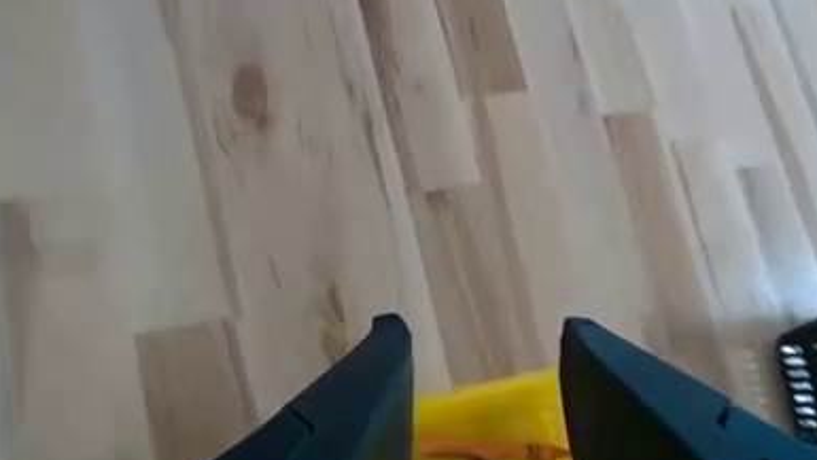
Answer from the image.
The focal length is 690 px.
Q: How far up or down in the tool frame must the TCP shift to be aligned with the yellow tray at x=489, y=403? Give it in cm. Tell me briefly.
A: You'd move 11.8cm down.
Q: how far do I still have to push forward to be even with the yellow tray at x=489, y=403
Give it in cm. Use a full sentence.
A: In the pointing direction, the distance still to close between the jaws and the yellow tray at x=489, y=403 is 15.3cm.
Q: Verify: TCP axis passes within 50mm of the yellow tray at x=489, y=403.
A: No
